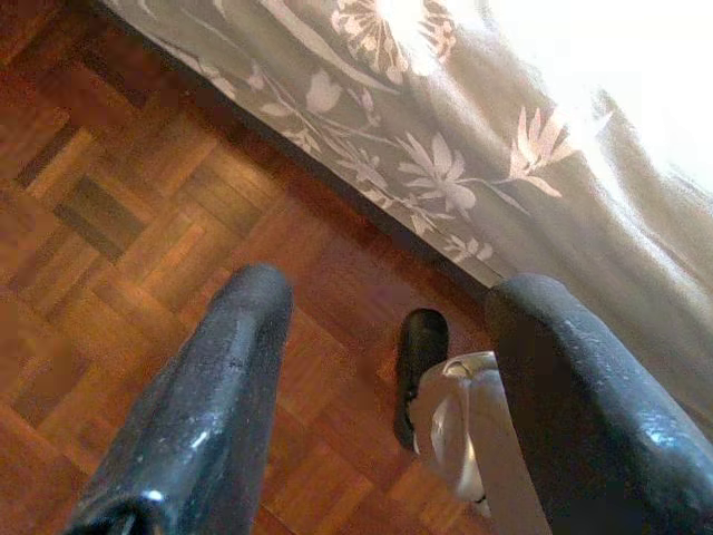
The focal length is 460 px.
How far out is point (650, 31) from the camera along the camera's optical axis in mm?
252

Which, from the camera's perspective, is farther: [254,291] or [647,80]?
[647,80]

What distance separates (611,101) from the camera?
253 mm

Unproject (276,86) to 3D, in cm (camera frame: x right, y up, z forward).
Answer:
(-6.5, 15.8, 38.8)

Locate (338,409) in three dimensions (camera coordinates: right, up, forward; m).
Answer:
(-0.020, -0.212, 0.674)

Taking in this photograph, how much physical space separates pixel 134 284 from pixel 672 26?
0.695 meters

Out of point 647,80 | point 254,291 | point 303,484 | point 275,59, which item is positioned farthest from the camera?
point 303,484

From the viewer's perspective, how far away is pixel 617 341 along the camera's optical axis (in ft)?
0.230

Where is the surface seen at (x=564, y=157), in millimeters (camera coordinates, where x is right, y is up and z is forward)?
(129, 67, 269)

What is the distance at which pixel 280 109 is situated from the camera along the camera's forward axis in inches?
17.09

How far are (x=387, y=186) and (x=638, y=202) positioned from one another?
0.214m

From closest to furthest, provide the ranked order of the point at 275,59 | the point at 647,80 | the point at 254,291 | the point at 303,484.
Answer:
the point at 254,291, the point at 647,80, the point at 275,59, the point at 303,484

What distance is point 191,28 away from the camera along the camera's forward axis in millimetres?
395

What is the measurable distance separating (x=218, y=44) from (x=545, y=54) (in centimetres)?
27.2

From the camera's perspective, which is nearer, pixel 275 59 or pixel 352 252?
pixel 275 59

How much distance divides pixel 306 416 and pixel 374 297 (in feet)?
0.674

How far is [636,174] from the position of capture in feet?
0.849

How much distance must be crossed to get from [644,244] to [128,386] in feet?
2.248

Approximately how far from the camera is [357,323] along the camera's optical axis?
2.236 feet

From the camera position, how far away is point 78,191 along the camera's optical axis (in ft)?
2.286

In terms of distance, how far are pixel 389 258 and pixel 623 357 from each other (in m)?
0.622

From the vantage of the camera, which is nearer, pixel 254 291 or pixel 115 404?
pixel 254 291

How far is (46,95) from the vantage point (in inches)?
27.83
